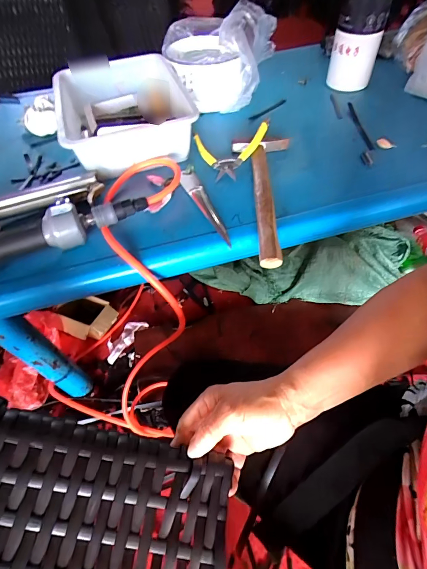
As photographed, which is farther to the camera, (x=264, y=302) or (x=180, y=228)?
(x=264, y=302)

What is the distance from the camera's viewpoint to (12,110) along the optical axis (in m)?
0.698

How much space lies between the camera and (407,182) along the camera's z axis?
1.566ft

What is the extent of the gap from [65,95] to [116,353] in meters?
0.600

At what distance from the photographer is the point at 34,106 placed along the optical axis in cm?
60.1

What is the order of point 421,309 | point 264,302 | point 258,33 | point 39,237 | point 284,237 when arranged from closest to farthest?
point 421,309 → point 39,237 → point 284,237 → point 258,33 → point 264,302

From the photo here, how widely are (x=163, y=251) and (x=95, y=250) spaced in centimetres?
8.9

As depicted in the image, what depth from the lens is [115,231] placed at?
1.429 ft

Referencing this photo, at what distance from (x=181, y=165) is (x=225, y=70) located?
0.684 feet

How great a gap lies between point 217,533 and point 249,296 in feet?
2.286

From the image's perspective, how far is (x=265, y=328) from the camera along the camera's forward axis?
87.9 centimetres

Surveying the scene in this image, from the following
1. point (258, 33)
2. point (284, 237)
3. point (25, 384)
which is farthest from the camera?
point (25, 384)

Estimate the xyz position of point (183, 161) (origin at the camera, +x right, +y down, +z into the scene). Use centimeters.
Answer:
(-4.9, -20.4, 53.8)

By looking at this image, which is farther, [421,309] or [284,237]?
[284,237]

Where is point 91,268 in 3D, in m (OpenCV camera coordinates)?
(-0.155, -0.021, 0.412)

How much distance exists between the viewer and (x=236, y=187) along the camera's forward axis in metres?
0.501

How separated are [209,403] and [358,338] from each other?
6.08 inches

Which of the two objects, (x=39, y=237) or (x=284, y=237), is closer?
(x=39, y=237)

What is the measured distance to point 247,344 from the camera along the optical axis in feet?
2.827

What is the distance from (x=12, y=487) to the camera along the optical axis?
235mm

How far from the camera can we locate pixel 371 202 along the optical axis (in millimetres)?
457

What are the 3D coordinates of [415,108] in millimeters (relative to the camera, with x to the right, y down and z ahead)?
(381, -333, 611)

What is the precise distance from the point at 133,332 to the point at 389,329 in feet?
2.381
